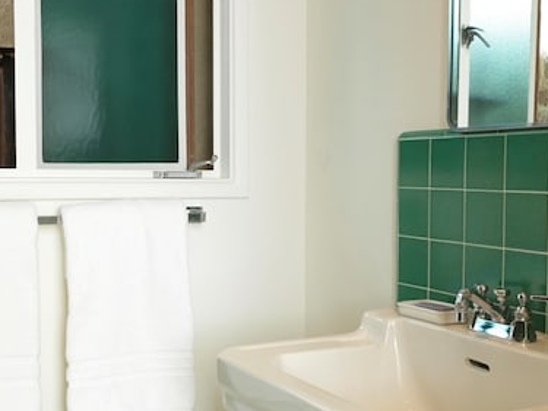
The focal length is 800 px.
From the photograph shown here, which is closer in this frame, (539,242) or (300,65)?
(539,242)

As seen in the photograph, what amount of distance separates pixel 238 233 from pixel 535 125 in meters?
0.83

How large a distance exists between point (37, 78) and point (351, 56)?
2.31 ft

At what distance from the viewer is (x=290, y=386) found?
3.82 ft

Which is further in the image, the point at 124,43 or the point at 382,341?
the point at 124,43

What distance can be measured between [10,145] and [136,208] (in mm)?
319

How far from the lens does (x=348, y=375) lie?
1471 millimetres

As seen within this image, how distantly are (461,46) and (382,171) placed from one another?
1.16 ft

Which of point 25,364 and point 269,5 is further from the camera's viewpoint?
point 269,5

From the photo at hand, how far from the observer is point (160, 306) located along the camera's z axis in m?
1.77

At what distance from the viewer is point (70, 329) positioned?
1700mm

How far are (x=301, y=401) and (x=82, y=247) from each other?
0.76m

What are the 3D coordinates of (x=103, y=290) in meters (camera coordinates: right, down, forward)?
(-0.36, 0.18, 1.72)

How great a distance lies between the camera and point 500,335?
1327mm

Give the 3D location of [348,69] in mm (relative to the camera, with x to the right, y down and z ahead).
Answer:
(175, -317, 1858)

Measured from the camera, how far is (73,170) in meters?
1.84

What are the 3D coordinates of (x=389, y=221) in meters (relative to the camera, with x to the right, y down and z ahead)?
(0.25, 0.04, 1.74)

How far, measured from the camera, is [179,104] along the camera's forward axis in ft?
6.53

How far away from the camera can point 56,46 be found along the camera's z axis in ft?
6.00

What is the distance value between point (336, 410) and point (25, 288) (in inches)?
33.5

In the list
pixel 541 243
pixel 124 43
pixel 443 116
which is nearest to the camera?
pixel 541 243

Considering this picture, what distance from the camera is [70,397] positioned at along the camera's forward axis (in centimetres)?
169

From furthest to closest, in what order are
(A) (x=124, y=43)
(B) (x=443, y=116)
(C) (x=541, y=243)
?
1. (A) (x=124, y=43)
2. (B) (x=443, y=116)
3. (C) (x=541, y=243)
